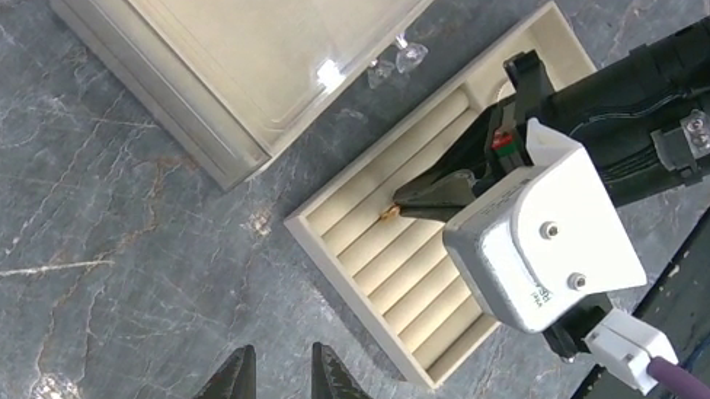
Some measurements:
(1) How far do the arm's fingertips sit from the beige tray at [390, 267]?
Solution: Measured at the fingertips, my distance to the beige tray at [390, 267] is 20.9 cm.
